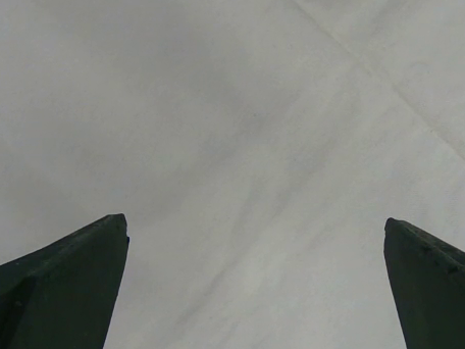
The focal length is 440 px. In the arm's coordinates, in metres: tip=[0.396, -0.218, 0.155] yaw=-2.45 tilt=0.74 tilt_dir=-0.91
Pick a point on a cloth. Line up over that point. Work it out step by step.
Cloth: pixel (236, 89)
Going straight down, the gripper lands at: (251, 173)
Gap right in the image ≈ -0.009 m
Gap up in the image ≈ 0.053 m
Image right, in the arm's axes = (cos(yaw), sin(yaw)) = (cos(-2.45), sin(-2.45)) = (-0.770, -0.638)
Image up, in the arm's axes = (-sin(yaw), cos(yaw)) = (0.638, -0.770)
Move = gap right × image right + gap up × image up = -0.009 × (-0.770, -0.638) + 0.053 × (0.638, -0.770) = (0.041, -0.035) m
Goal = tip + move = (0.396, -0.218) + (0.041, -0.035) = (0.437, -0.253) m
Distance to move = √(0.041² + (-0.035)²) = 0.054 m
Lined up before moving (within 0.02 m)? 0.054 ≥ 0.02, so no
